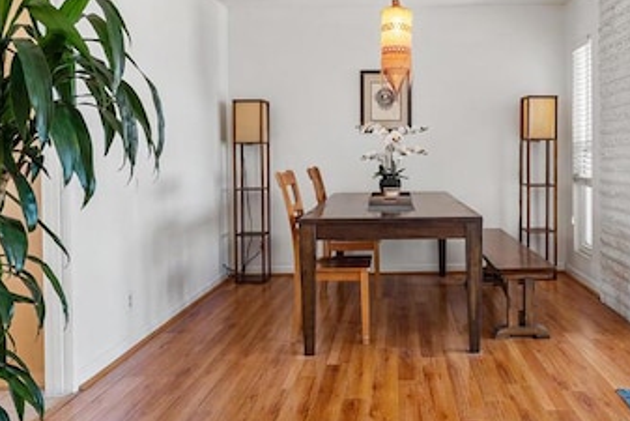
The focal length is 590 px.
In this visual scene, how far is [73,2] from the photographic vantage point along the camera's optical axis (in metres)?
1.60

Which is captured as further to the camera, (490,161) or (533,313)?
(490,161)

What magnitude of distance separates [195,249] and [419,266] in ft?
6.81

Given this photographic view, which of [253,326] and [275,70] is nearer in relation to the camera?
[253,326]

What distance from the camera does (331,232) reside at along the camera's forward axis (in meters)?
3.44

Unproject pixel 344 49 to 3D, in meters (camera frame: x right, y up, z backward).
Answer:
(0.30, 1.54, -5.54)

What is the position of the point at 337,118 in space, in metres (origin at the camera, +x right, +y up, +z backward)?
(0.23, 0.88, -5.61)

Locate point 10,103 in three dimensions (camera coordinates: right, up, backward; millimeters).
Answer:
(-687, 250, -1443)

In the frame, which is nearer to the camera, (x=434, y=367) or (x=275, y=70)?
(x=434, y=367)

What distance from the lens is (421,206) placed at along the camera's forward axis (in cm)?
397

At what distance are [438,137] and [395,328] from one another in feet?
7.39

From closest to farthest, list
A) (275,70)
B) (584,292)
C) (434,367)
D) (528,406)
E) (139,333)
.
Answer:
(528,406), (434,367), (139,333), (584,292), (275,70)

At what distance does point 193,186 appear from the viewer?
4.86 meters

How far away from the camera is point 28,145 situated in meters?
1.58

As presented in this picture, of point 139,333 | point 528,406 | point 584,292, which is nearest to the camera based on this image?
point 528,406

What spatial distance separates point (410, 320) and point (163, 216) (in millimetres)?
1835

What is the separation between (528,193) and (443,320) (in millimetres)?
1907

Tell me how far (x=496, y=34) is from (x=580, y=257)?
220cm

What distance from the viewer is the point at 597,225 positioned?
175 inches

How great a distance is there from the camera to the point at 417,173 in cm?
555

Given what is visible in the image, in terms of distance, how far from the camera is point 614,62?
3971 mm

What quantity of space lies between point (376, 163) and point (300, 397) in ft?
10.2

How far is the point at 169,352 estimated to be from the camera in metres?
3.66
